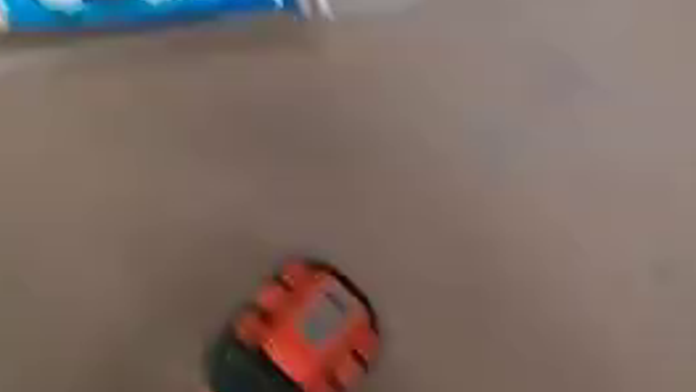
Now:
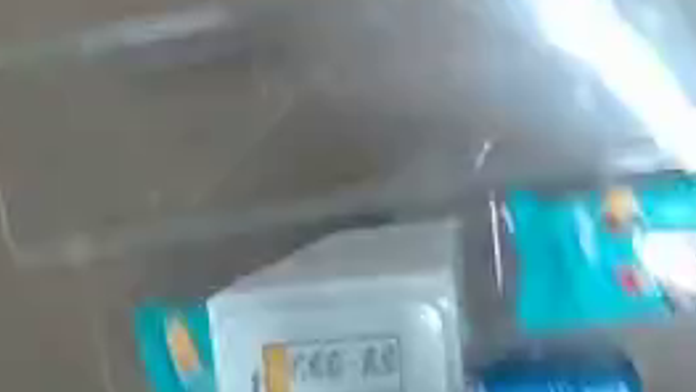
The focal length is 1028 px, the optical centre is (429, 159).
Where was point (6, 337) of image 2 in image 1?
out of view
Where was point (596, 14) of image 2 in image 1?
out of view
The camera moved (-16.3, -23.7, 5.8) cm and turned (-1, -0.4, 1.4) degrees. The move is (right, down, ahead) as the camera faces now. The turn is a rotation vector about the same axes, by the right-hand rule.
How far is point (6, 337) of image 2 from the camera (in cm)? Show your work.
Match in image 1: out of view, so can't triangulate
Depth ≈ 54.5 cm
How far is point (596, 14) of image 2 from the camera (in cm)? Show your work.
Match in image 1: out of view, so can't triangulate
Depth ≈ 36.0 cm
